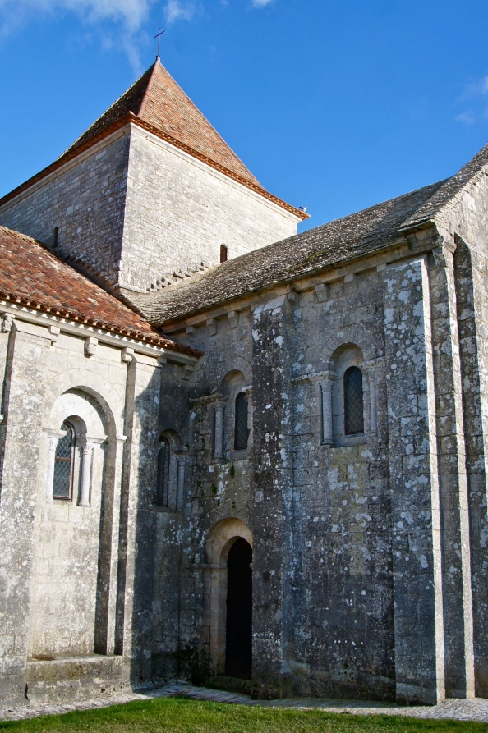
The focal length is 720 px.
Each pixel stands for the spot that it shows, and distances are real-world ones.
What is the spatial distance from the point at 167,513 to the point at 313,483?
3.52 metres

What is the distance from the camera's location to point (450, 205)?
12.1m

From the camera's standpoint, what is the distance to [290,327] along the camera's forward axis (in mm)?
13513

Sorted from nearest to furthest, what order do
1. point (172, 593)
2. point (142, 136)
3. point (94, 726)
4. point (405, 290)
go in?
point (94, 726), point (405, 290), point (172, 593), point (142, 136)

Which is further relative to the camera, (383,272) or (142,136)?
(142,136)

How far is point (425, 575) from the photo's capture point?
33.8 ft

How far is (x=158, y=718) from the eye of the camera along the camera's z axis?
32.5 feet

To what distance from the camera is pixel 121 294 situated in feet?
56.5

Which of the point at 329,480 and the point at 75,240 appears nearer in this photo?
the point at 329,480

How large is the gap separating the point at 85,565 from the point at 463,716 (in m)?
6.96

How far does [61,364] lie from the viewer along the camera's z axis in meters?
13.2

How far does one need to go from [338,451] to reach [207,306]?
14.5 feet

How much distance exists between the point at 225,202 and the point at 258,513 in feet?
36.4

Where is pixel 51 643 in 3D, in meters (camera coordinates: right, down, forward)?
(-3.30, 4.74, 12.29)

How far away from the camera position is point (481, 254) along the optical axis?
12735 millimetres

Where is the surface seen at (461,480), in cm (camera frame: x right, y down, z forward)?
(324, 170, 1071)

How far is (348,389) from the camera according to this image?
12.7m

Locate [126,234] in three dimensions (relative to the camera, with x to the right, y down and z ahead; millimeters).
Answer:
(-2927, -3284, 17932)

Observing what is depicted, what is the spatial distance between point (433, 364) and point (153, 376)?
5871mm

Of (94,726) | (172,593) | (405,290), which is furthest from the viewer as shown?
(172,593)

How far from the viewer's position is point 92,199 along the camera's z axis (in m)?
19.3

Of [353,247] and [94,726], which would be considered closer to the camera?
[94,726]

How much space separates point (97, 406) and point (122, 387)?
651 mm
